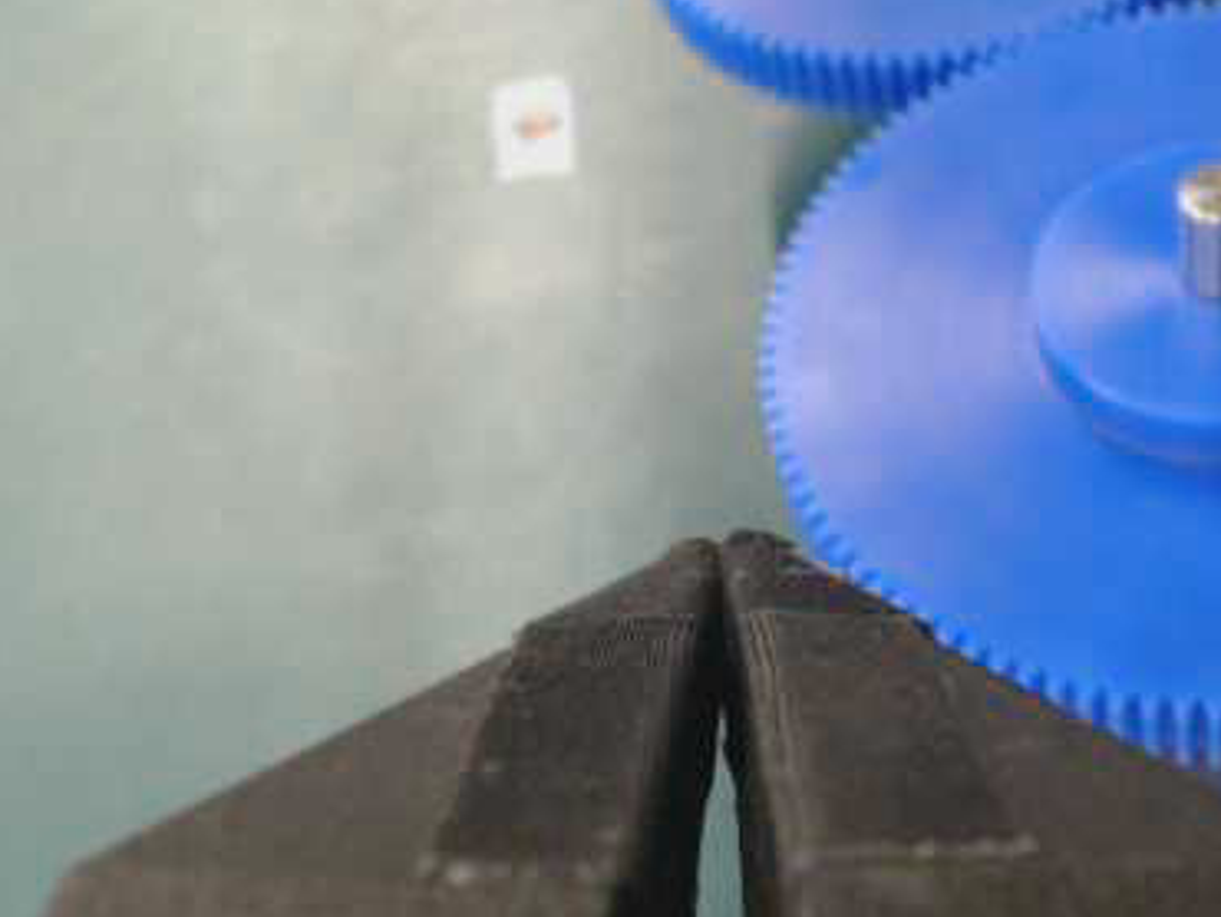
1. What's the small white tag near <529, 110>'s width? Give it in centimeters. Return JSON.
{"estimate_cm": 1.8}
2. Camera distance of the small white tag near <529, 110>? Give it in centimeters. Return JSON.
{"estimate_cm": 47.3}
